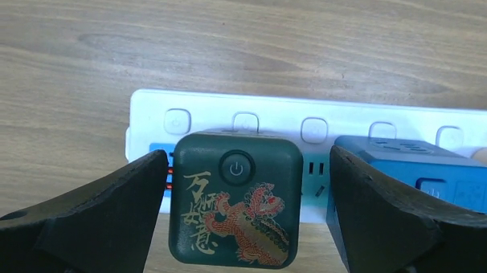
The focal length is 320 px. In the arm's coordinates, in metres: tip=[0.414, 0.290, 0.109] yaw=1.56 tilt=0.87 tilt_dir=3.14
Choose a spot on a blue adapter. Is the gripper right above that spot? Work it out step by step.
Blue adapter: at (414, 169)
Where the gripper would land: (247, 155)
Gap right in the picture ≈ 0.072 m
Gap up in the picture ≈ -0.005 m
Picture right, in the arm's axes = (cos(yaw), sin(yaw)) = (cos(1.56), sin(1.56)) = (0.011, 1.000)
Picture up, in the arm's axes = (-sin(yaw), cos(yaw)) = (-1.000, 0.011)
Move = gap right × picture right + gap up × picture up = 0.072 × (0.011, 1.000) + (-0.005) × (-1.000, 0.011) = (0.006, 0.072) m
Goal = tip + move = (0.414, 0.290) + (0.006, 0.072) = (0.420, 0.362) m
Length of the move = √(0.006² + 0.072²) = 0.072 m
Lined up (within 0.02 m)? 0.072 ≥ 0.02, so no
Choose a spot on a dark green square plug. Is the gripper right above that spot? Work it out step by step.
Dark green square plug: at (235, 197)
Where the gripper would land: (247, 155)
Gap right in the picture ≈ -0.006 m
Gap up in the picture ≈ -0.016 m
Picture right, in the arm's axes = (cos(yaw), sin(yaw)) = (cos(1.56), sin(1.56)) = (0.011, 1.000)
Picture up, in the arm's axes = (-sin(yaw), cos(yaw)) = (-1.000, 0.011)
Move = gap right × picture right + gap up × picture up = -0.006 × (0.011, 1.000) + (-0.016) × (-1.000, 0.011) = (0.016, -0.006) m
Goal = tip + move = (0.414, 0.290) + (0.016, -0.006) = (0.430, 0.284) m
Length of the move = √(0.016² + (-0.006)²) = 0.017 m
Lined up (within 0.02 m)? 0.017 < 0.02, so yes
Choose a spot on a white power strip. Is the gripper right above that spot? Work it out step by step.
White power strip: at (362, 116)
Where the gripper would land: (247, 155)
Gap right in the picture ≈ 0.068 m
Gap up in the picture ≈ 0.018 m
Picture right, in the arm's axes = (cos(yaw), sin(yaw)) = (cos(1.56), sin(1.56)) = (0.011, 1.000)
Picture up, in the arm's axes = (-sin(yaw), cos(yaw)) = (-1.000, 0.011)
Move = gap right × picture right + gap up × picture up = 0.068 × (0.011, 1.000) + 0.018 × (-1.000, 0.011) = (-0.017, 0.068) m
Goal = tip + move = (0.414, 0.290) + (-0.017, 0.068) = (0.397, 0.358) m
Length of the move = √((-0.017)² + 0.068²) = 0.070 m
Lined up (within 0.02 m)? 0.070 ≥ 0.02, so no
